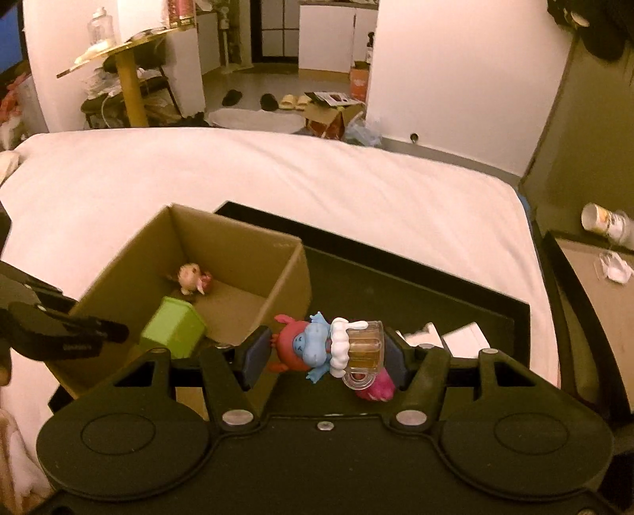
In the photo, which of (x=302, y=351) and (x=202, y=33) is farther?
(x=202, y=33)

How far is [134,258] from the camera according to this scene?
246 mm

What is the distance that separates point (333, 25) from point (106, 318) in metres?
2.632

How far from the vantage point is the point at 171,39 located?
1.152m

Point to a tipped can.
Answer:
(606,223)

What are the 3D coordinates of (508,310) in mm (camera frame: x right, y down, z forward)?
(225, 59, 305)

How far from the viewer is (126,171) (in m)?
0.502

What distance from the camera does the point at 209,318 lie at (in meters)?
0.291

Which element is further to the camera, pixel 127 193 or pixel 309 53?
pixel 309 53

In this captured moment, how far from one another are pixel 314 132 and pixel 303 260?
1.428 metres

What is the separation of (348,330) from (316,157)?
45.2cm

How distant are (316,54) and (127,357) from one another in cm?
268.5

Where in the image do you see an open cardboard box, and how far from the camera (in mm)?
(234, 246), 278 mm

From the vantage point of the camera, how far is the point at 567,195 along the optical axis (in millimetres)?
475

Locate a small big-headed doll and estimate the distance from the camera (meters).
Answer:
(192, 277), 0.294 meters

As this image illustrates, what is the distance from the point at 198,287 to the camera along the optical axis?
0.977 feet

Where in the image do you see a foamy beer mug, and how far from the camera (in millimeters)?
(328,349), 126 millimeters

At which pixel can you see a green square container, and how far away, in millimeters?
[174, 326], 231 millimeters

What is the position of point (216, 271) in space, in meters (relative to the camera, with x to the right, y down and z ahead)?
(-0.119, 0.011, 0.314)

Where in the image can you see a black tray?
(416,277)

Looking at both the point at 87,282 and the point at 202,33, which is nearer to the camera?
the point at 87,282

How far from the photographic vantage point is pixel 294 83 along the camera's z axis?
2.111 meters

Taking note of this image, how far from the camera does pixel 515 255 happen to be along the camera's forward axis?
14.57 inches
